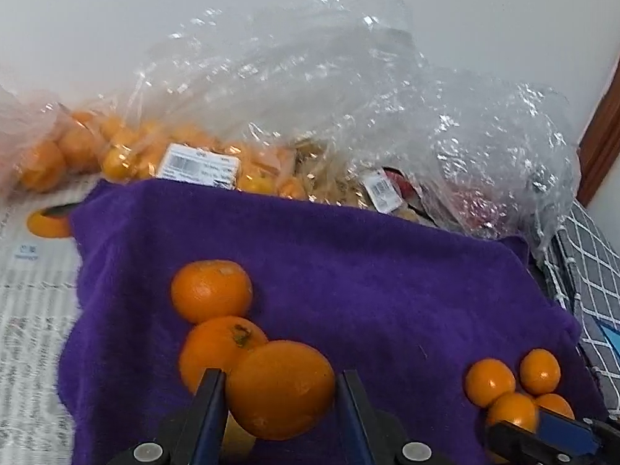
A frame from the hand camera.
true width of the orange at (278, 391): 3.0cm
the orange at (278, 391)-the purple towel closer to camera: the orange
